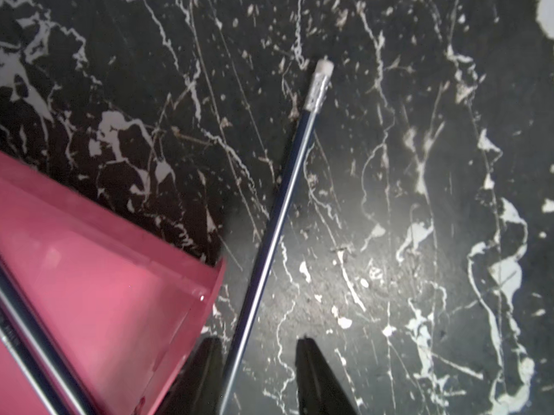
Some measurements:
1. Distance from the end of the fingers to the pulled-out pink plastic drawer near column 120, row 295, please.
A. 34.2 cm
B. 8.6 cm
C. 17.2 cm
B. 8.6 cm
